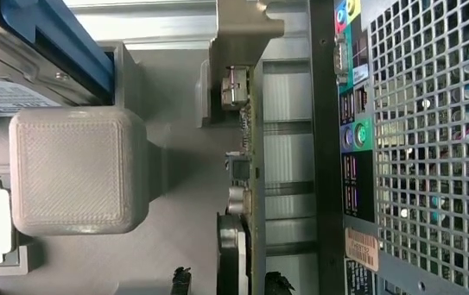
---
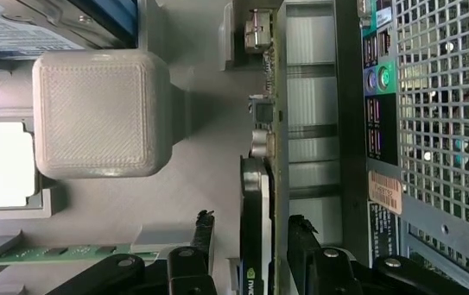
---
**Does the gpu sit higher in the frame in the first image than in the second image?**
no

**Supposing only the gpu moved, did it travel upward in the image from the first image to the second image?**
yes

